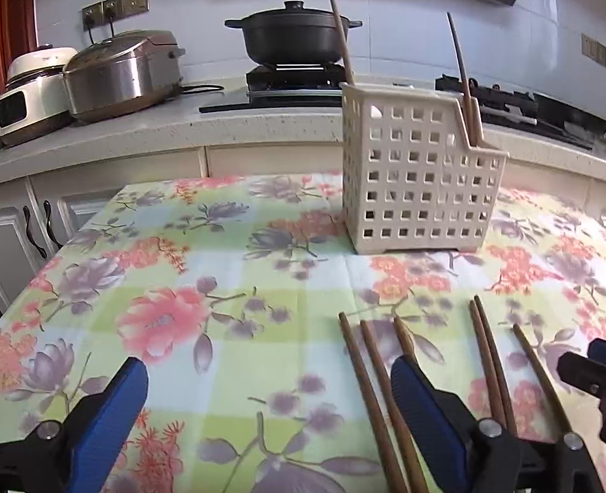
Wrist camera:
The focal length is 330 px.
The distance between the lens and pixel x=526, y=245 is 33.0 cm.
Pixel x=180, y=392 and pixel x=236, y=219 differ in depth, and the closer of them is pixel x=180, y=392.
The camera is separated from pixel x=224, y=241 by 32.8 cm.
In the depth comparison of pixel x=414, y=137 and pixel x=243, y=420, the closer one is pixel x=243, y=420.
